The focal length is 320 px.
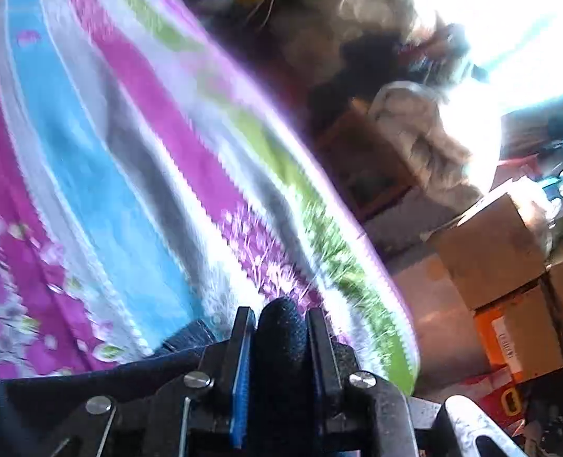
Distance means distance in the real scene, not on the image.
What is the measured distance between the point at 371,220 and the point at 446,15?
0.970 m

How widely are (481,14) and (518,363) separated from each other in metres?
1.421

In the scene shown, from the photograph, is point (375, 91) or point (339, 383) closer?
point (339, 383)

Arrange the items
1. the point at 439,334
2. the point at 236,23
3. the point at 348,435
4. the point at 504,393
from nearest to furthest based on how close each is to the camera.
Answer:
the point at 348,435
the point at 504,393
the point at 439,334
the point at 236,23

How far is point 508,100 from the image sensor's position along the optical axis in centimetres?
112.7

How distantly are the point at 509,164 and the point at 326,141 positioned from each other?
2.570ft

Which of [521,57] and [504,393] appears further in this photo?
[521,57]

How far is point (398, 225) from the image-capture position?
1.169 m

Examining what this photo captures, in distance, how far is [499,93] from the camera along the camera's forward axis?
116.9 centimetres

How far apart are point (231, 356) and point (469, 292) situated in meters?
0.865

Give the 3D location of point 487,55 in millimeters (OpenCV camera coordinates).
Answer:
(981, -839, 1146)

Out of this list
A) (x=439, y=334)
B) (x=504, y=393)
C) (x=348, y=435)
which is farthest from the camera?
(x=439, y=334)

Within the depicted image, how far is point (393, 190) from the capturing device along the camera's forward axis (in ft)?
3.471

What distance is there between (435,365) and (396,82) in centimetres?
92.9

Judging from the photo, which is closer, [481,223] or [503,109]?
[481,223]

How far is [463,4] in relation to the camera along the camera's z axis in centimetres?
101.5

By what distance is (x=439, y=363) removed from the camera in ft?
2.806

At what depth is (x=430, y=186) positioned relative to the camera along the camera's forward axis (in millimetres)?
995

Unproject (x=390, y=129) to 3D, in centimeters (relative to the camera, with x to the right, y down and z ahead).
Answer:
(33.4, -30.7, 92.9)

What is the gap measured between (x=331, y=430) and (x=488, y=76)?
65.55 inches

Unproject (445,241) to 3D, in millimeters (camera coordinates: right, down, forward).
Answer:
(454, 31, 818)

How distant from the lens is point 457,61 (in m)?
1.064

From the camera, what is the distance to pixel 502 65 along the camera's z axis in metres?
1.130
